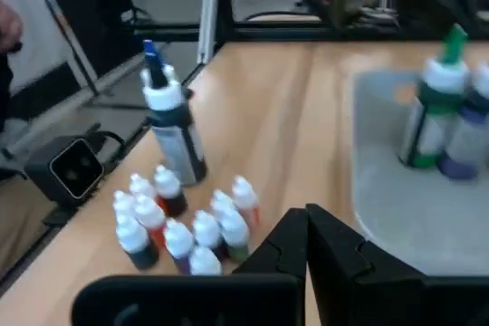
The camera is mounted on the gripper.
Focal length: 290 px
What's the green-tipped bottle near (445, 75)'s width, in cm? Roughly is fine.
Roughly 3 centimetres.

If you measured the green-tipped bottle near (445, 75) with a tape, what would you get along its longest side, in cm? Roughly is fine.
close to 12 centimetres

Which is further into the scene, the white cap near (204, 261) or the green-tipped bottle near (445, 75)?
The green-tipped bottle is further away.

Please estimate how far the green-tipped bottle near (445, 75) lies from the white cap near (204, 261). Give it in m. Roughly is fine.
Roughly 0.21 metres.

